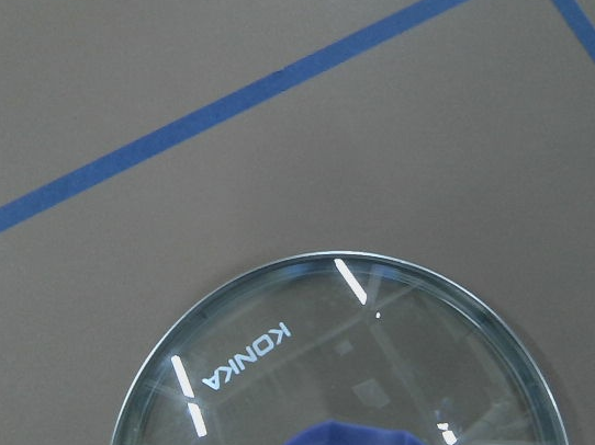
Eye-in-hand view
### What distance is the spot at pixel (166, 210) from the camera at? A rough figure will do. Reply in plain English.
22 cm from the camera.

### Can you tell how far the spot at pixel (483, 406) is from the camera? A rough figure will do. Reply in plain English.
Depth: 20 cm.

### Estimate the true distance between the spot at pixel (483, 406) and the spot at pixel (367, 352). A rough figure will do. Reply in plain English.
Around 5 cm.

